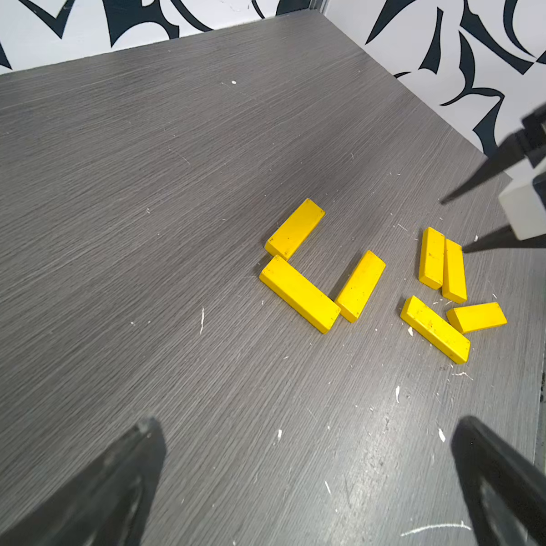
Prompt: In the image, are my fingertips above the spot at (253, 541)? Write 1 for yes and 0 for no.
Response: 1

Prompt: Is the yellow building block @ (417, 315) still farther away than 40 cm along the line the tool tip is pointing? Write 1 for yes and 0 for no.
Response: 0

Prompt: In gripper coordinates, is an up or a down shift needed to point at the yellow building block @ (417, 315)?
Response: down

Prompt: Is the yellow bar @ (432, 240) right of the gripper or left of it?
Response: right

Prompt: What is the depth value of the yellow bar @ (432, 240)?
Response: 44.2 cm

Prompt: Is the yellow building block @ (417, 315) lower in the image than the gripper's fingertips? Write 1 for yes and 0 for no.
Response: 0

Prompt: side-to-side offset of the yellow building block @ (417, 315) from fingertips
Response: right 13.8 cm

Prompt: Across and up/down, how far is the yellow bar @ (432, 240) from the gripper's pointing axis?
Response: right 19.0 cm, down 8.3 cm

